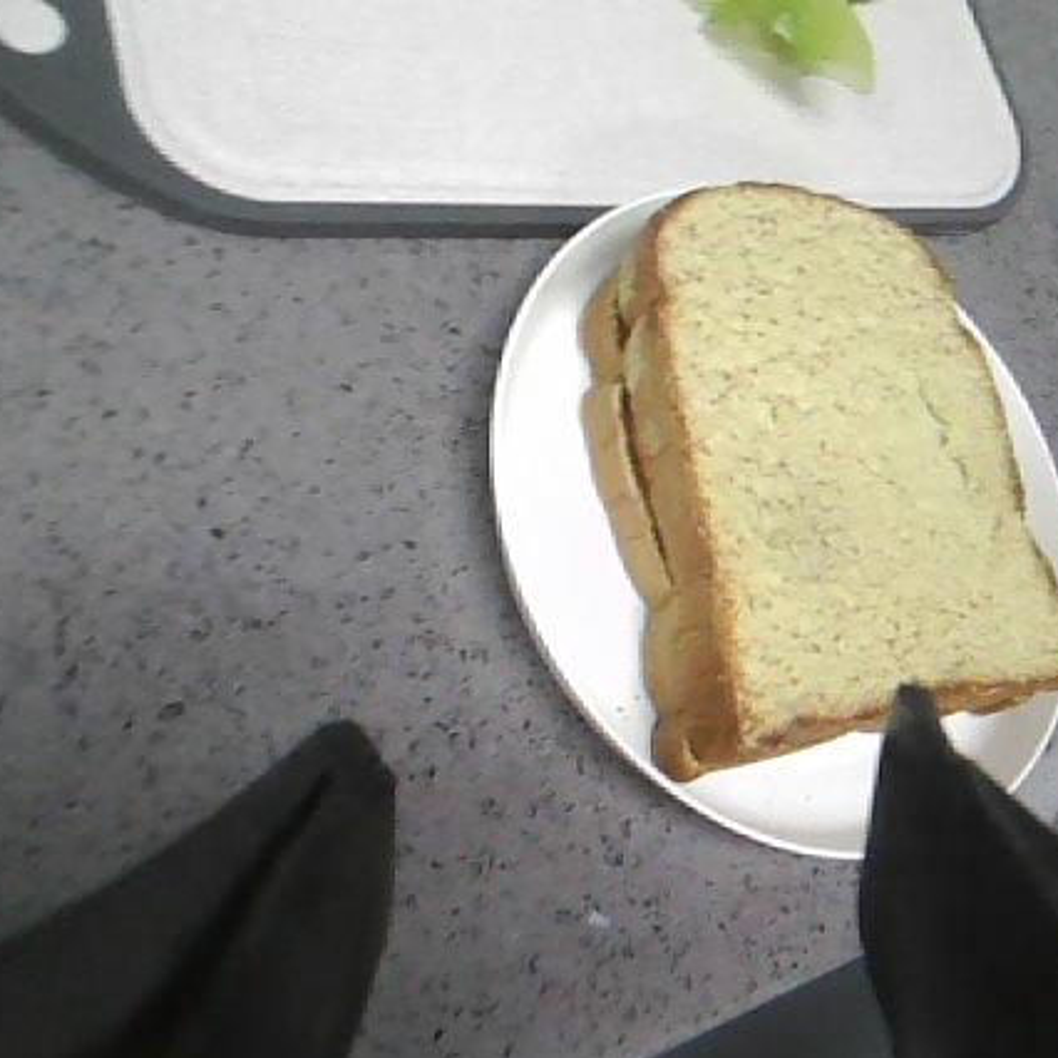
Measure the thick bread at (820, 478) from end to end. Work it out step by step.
True span: about 14.1 cm
Opposite edges: (755, 184), (875, 727)
Span in the image = sqrt((875 - 755)^2 + (727 - 184)^2) = 556 px
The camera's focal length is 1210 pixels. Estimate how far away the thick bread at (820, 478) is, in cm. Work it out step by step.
Depth = focal length * true span / span in the image = 1210 * 14.1 / 556 = 30.7 cm
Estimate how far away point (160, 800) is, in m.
0.24
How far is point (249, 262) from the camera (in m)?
0.28
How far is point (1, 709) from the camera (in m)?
0.23
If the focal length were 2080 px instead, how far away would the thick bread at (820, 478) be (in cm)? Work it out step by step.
Depth = focal length * true span / span in the image = 2080 * 14.1 / 556 = 52.7 cm
